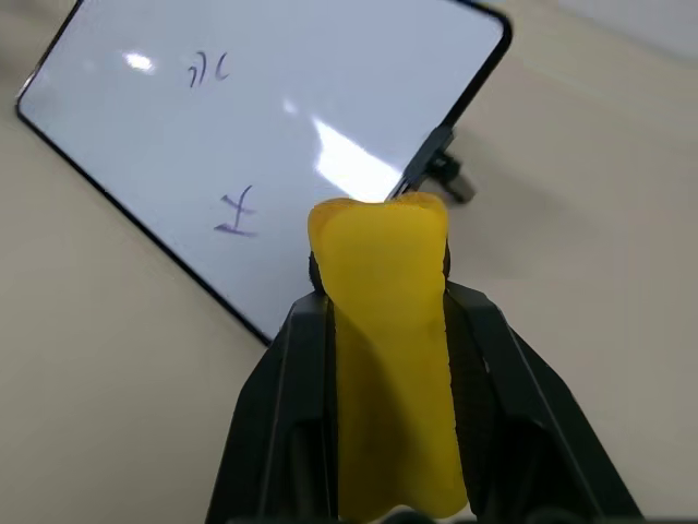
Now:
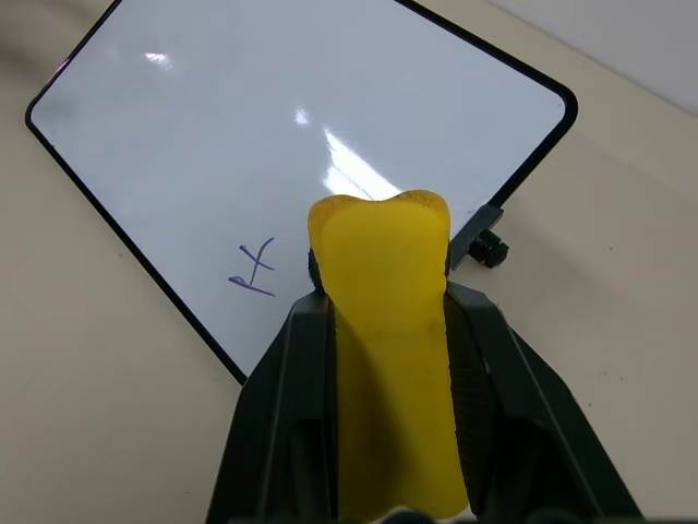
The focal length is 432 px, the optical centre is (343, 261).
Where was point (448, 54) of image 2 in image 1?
out of view
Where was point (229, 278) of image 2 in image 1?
[215, 227]
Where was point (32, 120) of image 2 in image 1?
[21, 111]
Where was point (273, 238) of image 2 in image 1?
[251, 185]
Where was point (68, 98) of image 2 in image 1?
[54, 84]
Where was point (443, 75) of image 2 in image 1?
[391, 17]
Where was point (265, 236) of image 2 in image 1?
[245, 184]
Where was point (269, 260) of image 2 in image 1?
[250, 205]
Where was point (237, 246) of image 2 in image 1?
[219, 197]
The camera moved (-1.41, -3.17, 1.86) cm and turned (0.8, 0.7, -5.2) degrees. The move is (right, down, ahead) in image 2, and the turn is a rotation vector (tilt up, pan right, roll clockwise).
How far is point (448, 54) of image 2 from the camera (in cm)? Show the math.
Match in image 1: out of view, so can't triangulate
Depth by eye ≈ 20.3 cm
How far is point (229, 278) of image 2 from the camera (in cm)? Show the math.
Match in image 1: (215, 227)
Lens distortion: small
With the camera's turn undone = (215, 227) rotated by (-0.8, -0.7, 5.2) degrees = (213, 221)
Parallax in y = 221 - 278 = -57 px
Pixels from centre = 221 - 261 = -40 px
Depth = (focal length × move down - pixels from centre × move ahead) / parallax = (432 × (-3.17) - (-40) × 1.86) / (-57) = (-1369.44 - (-74.4)) / (-57) = -1295.04 / (-57) = 22.7 cm
